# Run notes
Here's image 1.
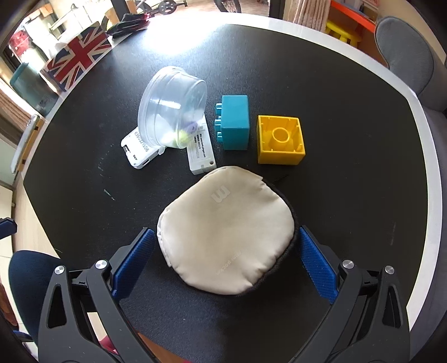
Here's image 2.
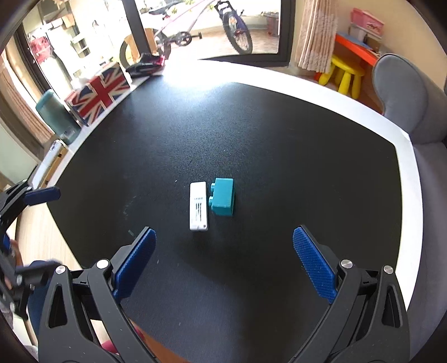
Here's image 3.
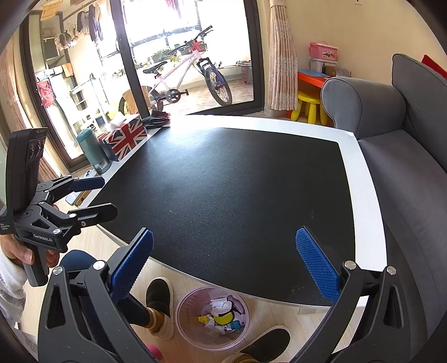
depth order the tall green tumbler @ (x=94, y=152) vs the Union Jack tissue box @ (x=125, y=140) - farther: The Union Jack tissue box
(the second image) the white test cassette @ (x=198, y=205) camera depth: 7.6in
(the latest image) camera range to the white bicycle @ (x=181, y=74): 57.8in
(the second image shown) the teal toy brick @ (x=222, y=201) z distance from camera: 6.7in
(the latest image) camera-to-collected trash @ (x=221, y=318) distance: 18.8in
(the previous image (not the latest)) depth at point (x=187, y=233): 7.4in
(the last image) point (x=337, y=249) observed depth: 9.1in
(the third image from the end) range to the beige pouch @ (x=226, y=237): 3.8in
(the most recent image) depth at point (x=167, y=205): 13.8in
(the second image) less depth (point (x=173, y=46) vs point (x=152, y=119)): Point (x=152, y=119)
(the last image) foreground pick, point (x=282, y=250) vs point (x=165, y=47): Point (x=282, y=250)
